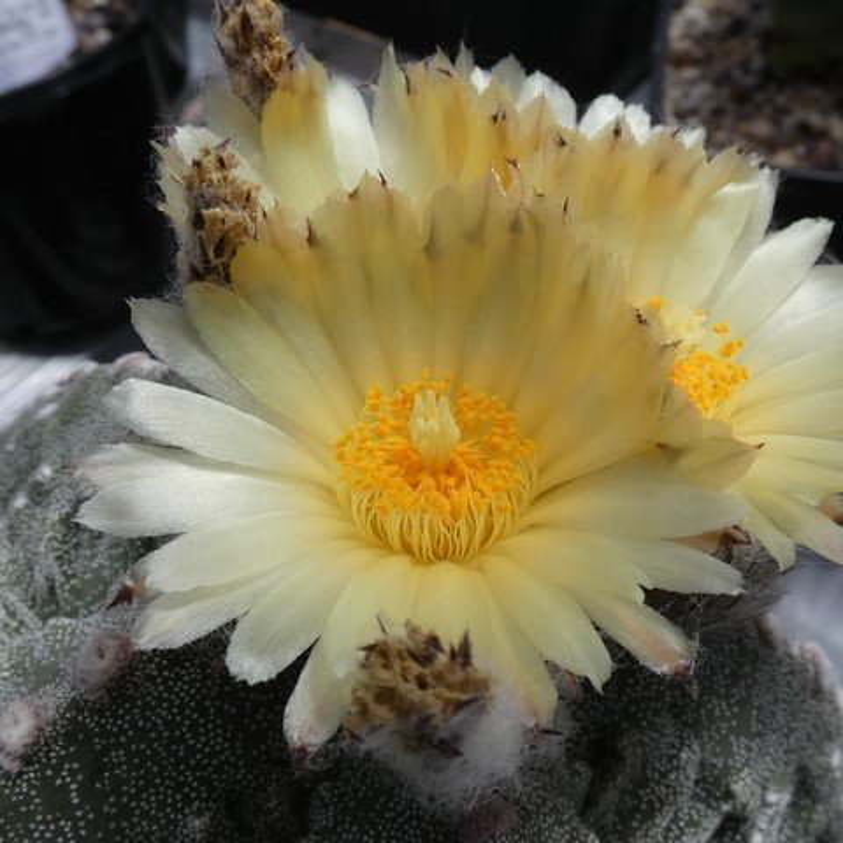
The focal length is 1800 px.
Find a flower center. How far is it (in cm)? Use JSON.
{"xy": [434, 469], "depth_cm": 17.9}
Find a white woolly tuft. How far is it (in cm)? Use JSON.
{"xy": [473, 757], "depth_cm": 14.5}
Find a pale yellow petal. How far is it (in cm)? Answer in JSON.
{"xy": [211, 429], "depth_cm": 16.5}
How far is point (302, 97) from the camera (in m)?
0.17
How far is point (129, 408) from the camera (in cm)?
16.0
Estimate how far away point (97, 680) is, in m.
0.17
